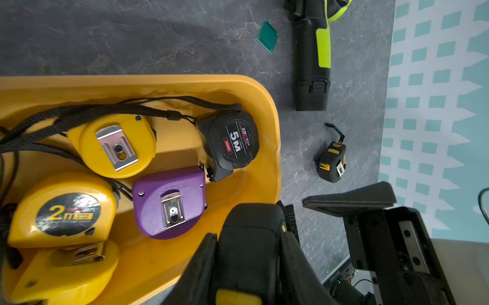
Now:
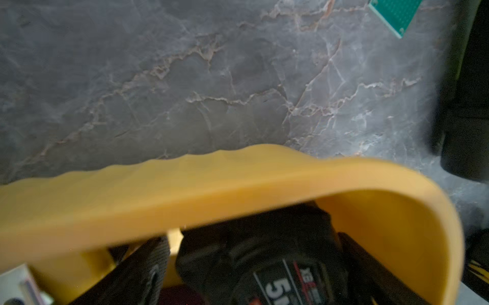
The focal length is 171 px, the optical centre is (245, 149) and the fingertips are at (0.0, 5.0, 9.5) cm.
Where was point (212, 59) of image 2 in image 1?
[194, 54]
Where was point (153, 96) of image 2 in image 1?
[168, 67]
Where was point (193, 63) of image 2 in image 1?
[186, 54]
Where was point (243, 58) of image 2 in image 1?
[207, 55]
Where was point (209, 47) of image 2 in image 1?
[193, 48]
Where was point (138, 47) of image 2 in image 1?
[162, 45]
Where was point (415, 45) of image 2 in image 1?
[277, 57]
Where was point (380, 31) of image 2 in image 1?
[262, 49]
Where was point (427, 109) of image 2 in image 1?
[287, 86]
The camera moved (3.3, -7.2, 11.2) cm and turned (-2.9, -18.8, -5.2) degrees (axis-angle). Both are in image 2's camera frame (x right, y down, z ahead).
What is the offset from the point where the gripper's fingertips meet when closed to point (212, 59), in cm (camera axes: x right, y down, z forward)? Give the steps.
Same point in image 1: (194, 54)
Lens distortion: small
With the camera's turn undone = (194, 54) rotated by (2.9, 18.8, 5.2) degrees = (260, 44)
Parallax in x = 260 - 212 = 48 px
Pixels from centre = 260 - 245 = 15 px
Depth = (focal length * move right - pixels from centre * move ahead) / parallax = (171 * 3.3 - 15 * 11.2) / 48 = (564.3 - 168) / 48 = 396.3 / 48 = 8.3 cm
Right of the camera ≈ -1.6 cm
Down from the camera ≈ -4.1 cm
From the fingertips = (right, down, depth) - fingertips = (-1.6, -4.1, 8.3) - (0.0, 5.0, 9.5) = (-1.6, -9.1, -1.2) cm
Between the fingers? no
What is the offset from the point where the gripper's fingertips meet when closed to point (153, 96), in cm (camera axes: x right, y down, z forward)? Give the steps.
Same point in image 1: (168, 67)
Lens distortion: small
With the camera's turn undone = (168, 67) rotated by (2.9, 18.8, 5.2) degrees = (235, 59)
Parallax in x = 235 - 153 = 82 px
Pixels from centre = 235 - 245 = -10 px
Depth = (focal length * move right - pixels from centre * move ahead) / parallax = (171 * 3.3 - (-10) * 11.2) / 82 = (564.3 - (-112)) / 82 = 676.3 / 82 = 8.2 cm
Right of the camera ≈ -4.4 cm
Down from the camera ≈ -2.4 cm
From the fingertips = (right, down, depth) - fingertips = (-4.4, -2.4, 8.2) - (0.0, 5.0, 9.5) = (-4.4, -7.4, -1.3) cm
Between the fingers? no
